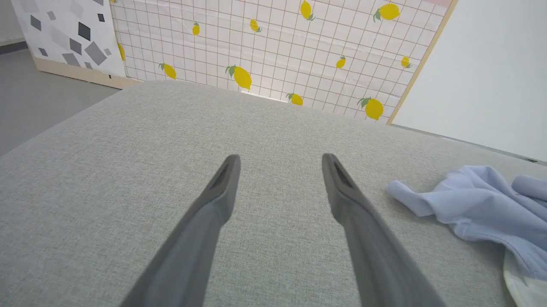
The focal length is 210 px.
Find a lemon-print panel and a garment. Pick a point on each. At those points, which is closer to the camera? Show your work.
Lemon-print panel: pixel (277, 50), depth ≈ 83.4 cm
Garment: pixel (478, 208), depth ≈ 20.3 cm
Comparison: 20.3 < 83.4
Answer: garment
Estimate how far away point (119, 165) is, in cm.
21.9
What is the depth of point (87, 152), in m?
0.230
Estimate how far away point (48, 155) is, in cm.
22.2
